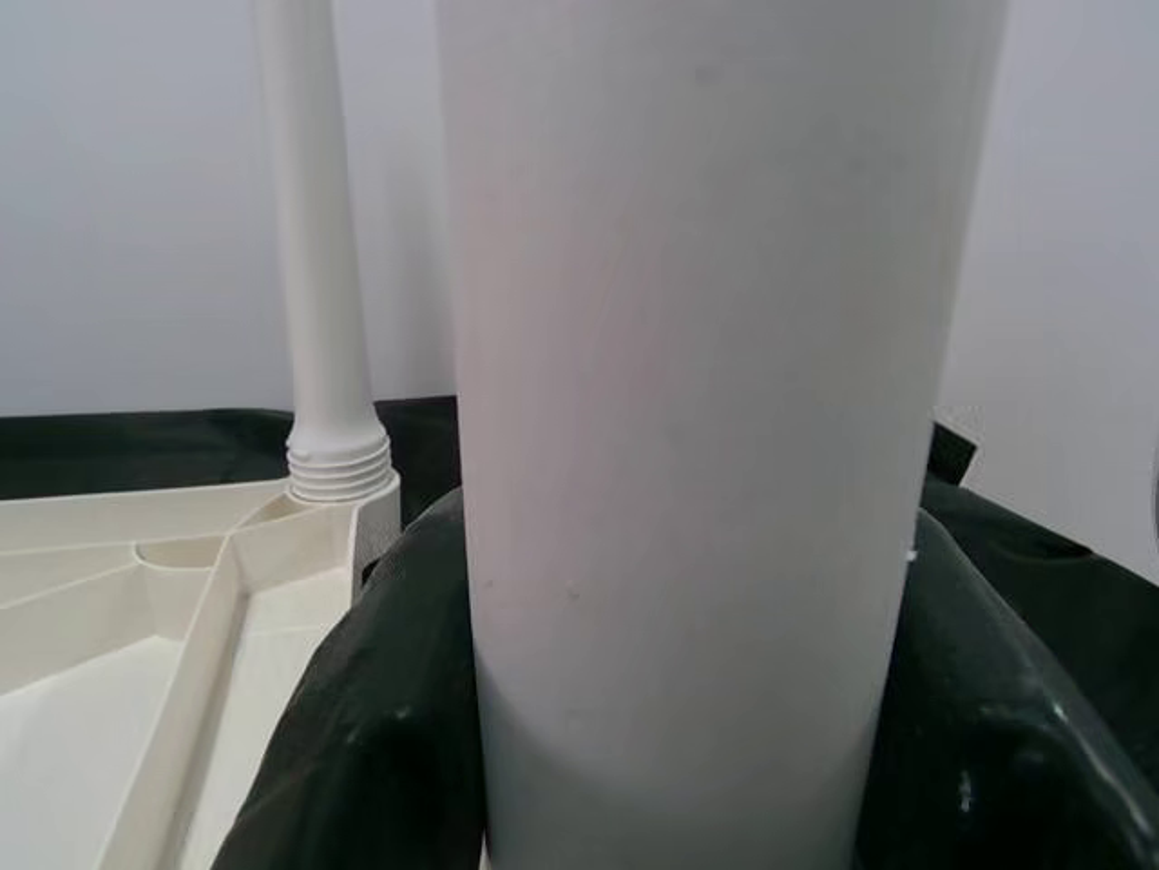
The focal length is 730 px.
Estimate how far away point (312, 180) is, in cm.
37.0
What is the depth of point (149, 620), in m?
0.33
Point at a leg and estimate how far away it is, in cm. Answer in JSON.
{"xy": [698, 361], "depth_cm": 5.1}
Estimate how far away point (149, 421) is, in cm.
44.6
